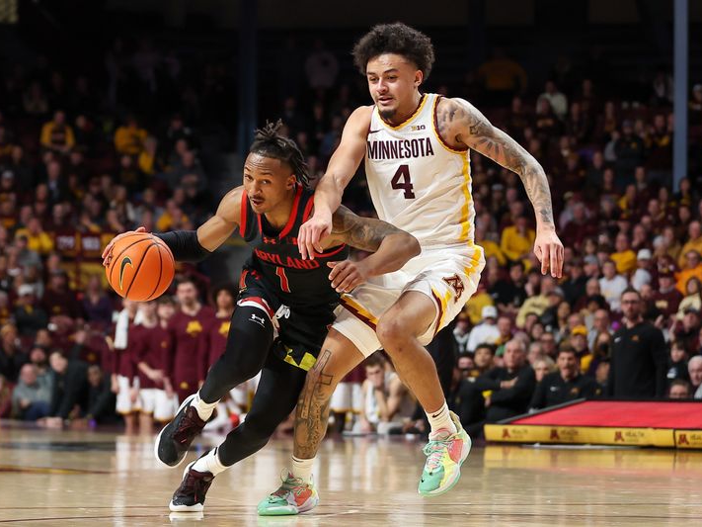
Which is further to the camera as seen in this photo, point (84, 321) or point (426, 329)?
point (84, 321)

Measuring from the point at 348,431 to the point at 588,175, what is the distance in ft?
18.7

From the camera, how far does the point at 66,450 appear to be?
11029mm

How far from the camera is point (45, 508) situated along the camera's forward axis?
617 centimetres

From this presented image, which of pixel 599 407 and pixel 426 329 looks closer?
pixel 426 329

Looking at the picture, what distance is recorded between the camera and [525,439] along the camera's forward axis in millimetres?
11690

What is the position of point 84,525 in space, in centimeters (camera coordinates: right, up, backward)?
(-113, -111, -549)

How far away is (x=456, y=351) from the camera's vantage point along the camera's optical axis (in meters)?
13.3

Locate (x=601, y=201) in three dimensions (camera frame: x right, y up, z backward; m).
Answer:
(3.27, 0.81, -16.91)

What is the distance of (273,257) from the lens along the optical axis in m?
6.25

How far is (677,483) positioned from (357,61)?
3404mm

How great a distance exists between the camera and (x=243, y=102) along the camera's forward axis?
21.0 meters

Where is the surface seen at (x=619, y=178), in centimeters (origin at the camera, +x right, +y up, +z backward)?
(368, 116, -1779)

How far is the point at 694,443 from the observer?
1083 cm

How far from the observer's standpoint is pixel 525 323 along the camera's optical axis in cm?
1418

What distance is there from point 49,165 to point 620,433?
1178cm

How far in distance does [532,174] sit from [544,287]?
28.6ft

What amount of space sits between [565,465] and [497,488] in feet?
6.65

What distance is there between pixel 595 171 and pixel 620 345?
18.2 feet

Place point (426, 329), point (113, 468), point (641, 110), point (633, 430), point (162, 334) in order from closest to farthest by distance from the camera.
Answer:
point (426, 329), point (113, 468), point (633, 430), point (162, 334), point (641, 110)

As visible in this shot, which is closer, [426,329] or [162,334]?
[426,329]

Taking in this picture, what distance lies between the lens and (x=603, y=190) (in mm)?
17288

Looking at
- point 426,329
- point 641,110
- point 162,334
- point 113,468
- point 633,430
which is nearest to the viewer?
point 426,329
